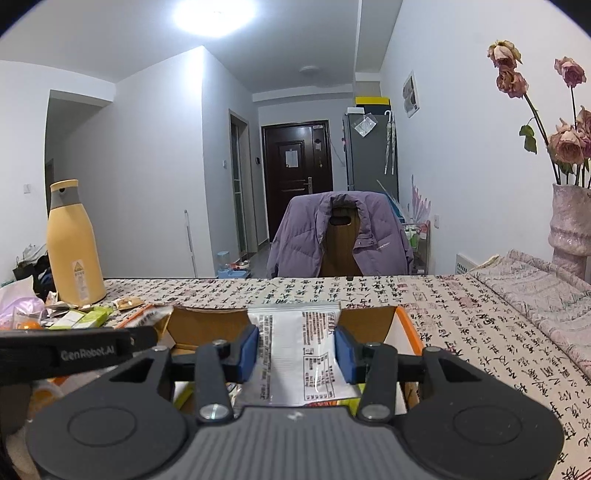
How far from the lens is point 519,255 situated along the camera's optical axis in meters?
0.562

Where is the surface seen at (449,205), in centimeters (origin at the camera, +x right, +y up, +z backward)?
(91.1, 36.8, -143.4)

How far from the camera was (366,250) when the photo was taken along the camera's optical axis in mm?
1102

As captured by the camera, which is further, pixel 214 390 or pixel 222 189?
pixel 222 189

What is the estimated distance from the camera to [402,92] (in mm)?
2000

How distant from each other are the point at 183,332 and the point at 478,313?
18.44 inches

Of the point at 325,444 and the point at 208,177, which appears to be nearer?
the point at 325,444

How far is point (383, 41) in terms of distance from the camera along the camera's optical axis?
6.728 feet

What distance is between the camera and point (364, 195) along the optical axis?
1.114 metres

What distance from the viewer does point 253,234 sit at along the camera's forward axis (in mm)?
4188

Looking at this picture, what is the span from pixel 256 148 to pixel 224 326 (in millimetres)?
4390

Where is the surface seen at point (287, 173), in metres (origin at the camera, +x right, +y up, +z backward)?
(-0.149, 1.592, -4.535)

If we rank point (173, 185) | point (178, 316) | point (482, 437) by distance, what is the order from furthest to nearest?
1. point (173, 185)
2. point (178, 316)
3. point (482, 437)

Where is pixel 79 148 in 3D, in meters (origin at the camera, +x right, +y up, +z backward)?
(-2.945, 1.600, -2.606)

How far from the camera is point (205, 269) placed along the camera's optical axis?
2.819 m

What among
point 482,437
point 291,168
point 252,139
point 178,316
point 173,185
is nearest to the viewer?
point 482,437

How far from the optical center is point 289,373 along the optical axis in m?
0.116

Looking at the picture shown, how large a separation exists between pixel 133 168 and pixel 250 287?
291.3cm

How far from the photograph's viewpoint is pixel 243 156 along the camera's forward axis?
381.5 cm

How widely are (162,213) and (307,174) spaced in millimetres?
2632

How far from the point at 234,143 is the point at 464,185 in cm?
317.2

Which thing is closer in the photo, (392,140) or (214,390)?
(214,390)

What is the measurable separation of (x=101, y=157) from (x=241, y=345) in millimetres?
3755
